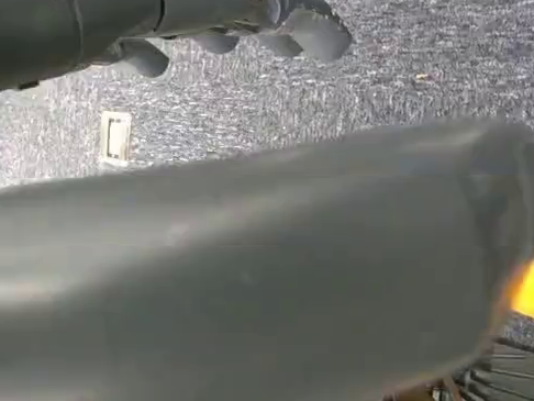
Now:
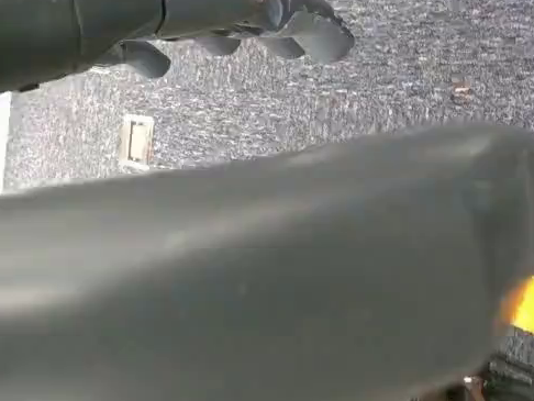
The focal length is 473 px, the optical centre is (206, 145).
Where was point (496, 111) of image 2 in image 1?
[453, 95]
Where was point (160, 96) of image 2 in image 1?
[137, 92]
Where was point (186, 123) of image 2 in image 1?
[162, 118]
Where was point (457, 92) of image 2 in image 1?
[418, 79]
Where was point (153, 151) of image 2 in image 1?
[131, 146]
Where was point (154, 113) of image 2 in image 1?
[131, 110]
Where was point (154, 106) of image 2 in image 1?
[131, 102]
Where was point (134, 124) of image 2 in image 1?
[112, 121]
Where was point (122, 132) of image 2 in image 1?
[100, 129]
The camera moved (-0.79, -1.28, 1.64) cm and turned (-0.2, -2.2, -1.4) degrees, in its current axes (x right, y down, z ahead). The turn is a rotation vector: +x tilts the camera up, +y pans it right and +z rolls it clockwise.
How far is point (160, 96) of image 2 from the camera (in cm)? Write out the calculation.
In image 1: (137, 92)
Lens distortion: small
With the camera's turn undone = (137, 92) rotated by (0.2, 2.2, 1.4) degrees = (157, 89)
Parallax in y = 89 − 96 = -7 px, too small to triangulate
Depth ≈ 77.1 cm
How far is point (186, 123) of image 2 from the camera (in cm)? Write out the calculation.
In image 1: (162, 118)
Lens distortion: small
With the camera's turn undone = (162, 118) rotated by (0.2, 2.2, 1.4) degrees = (181, 116)
Parallax in y = 116 − 123 = -7 px, too small to triangulate
Depth ≈ 73.0 cm
